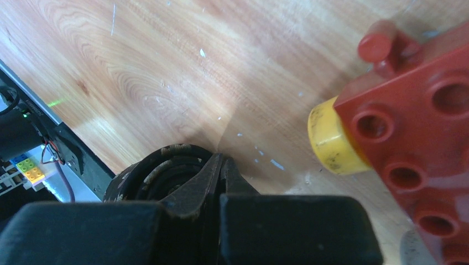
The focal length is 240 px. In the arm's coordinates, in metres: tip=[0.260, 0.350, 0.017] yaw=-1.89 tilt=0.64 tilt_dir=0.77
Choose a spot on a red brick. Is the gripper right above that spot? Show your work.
Red brick: at (426, 137)
Spot straight below the gripper: (225, 157)
Offset right in the picture: about 0.081 m
Offset up in the picture: about 0.066 m
Picture right, in the arm's axes = (cos(yaw), sin(yaw)) = (cos(-1.89), sin(-1.89)) = (-0.314, -0.949)
Picture up, in the arm's axes = (-sin(yaw), cos(yaw)) = (0.949, -0.314)
Move = offset right * picture right + offset up * picture up = 0.081 * (-0.314, -0.949) + 0.066 * (0.949, -0.314) = (0.037, -0.098) m
Goal = tip + move = (0.260, 0.350) + (0.037, -0.098) = (0.297, 0.252) m
Length of the move = sqrt(0.037^2 + (-0.098)^2) = 0.105 m
Lined up (within 0.02 m)? 0.105 >= 0.02, so no
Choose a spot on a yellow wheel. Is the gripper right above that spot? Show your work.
Yellow wheel: at (332, 137)
Spot straight below the gripper: (225, 157)
Offset right in the picture: about 0.061 m
Offset up in the picture: about 0.056 m
Picture right, in the arm's axes = (cos(yaw), sin(yaw)) = (cos(-1.89), sin(-1.89)) = (-0.314, -0.949)
Picture up, in the arm's axes = (-sin(yaw), cos(yaw)) = (0.949, -0.314)
Move = offset right * picture right + offset up * picture up = 0.061 * (-0.314, -0.949) + 0.056 * (0.949, -0.314) = (0.034, -0.075) m
Goal = tip + move = (0.260, 0.350) + (0.034, -0.075) = (0.294, 0.275) m
Length of the move = sqrt(0.034^2 + (-0.075)^2) = 0.082 m
Lined up (within 0.02 m)? 0.082 >= 0.02, so no
